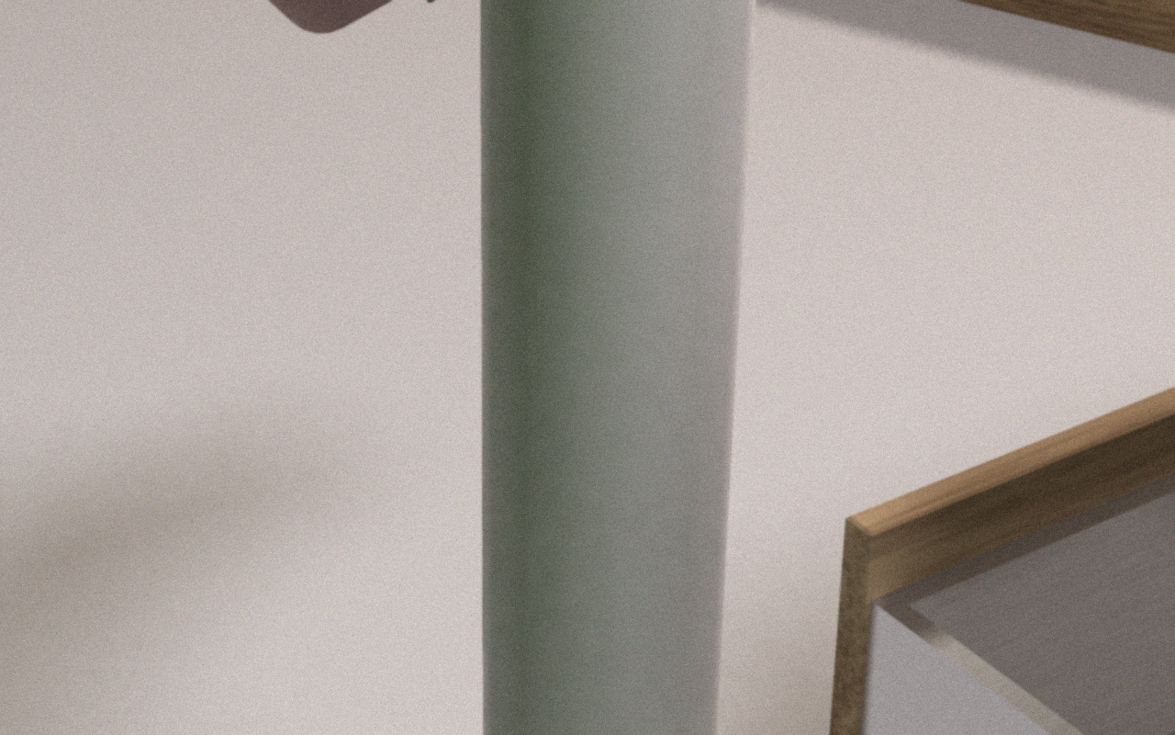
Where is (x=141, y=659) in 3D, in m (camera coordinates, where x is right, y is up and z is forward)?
(-0.164, -0.107, 1.028)

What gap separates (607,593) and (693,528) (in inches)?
0.89

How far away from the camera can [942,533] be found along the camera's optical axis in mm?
855

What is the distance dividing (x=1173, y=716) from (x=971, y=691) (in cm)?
17.0

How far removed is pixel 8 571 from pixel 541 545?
53.5 cm

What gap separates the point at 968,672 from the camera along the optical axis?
0.818 m

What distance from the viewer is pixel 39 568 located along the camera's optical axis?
3.536 ft

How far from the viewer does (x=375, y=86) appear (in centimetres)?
146.2

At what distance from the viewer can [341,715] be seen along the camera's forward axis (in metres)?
1.001

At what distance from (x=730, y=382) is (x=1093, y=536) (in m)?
0.335

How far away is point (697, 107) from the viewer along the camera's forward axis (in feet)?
1.749

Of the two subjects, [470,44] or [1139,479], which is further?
[470,44]

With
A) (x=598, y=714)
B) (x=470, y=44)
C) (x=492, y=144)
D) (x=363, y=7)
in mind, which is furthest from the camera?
(x=470, y=44)

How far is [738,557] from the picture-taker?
109.2cm

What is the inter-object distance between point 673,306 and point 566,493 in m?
0.049

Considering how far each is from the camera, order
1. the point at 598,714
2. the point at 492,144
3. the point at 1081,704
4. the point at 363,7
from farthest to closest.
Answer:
the point at 1081,704 → the point at 363,7 → the point at 598,714 → the point at 492,144

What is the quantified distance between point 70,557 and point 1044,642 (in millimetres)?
395

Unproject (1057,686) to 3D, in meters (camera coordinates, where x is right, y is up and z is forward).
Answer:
(0.154, -0.104, 0.913)

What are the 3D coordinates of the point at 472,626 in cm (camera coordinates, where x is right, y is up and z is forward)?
(-4.3, -9.7, 104.9)

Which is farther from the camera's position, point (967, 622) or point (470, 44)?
point (470, 44)

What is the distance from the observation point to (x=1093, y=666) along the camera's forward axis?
3.020 ft

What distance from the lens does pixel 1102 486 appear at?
0.894 m
